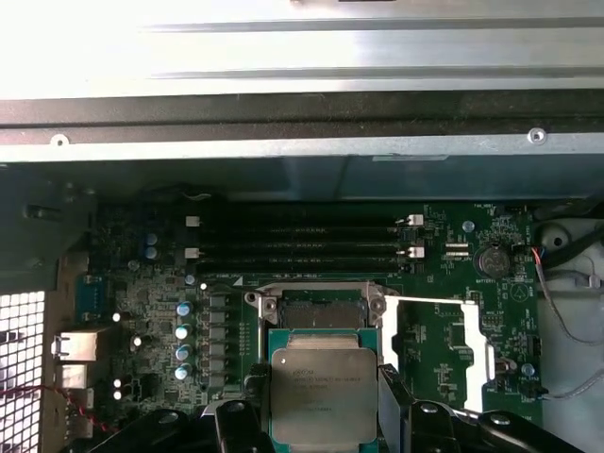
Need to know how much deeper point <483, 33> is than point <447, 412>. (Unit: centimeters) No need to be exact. 17 centimetres
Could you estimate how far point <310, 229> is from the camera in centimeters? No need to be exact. 25 centimetres
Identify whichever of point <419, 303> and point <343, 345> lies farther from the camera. Point <419, 303>
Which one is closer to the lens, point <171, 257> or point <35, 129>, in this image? Point <35, 129>
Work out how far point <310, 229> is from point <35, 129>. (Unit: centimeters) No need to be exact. 17 centimetres
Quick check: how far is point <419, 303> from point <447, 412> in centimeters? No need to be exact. 15 centimetres
